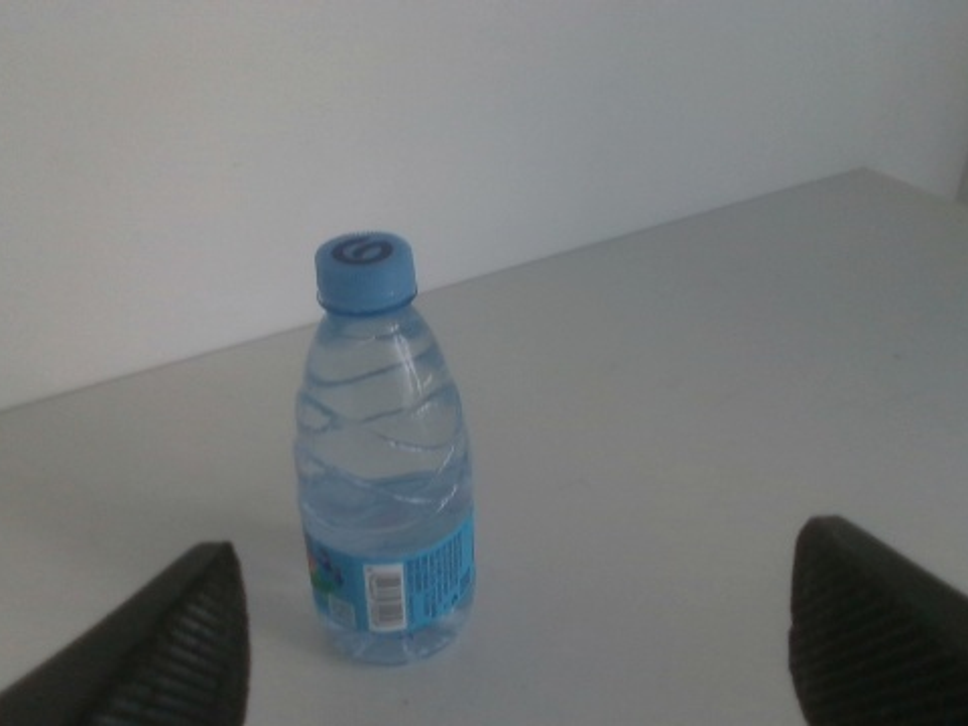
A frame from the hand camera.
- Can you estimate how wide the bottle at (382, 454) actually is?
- 3 inches.
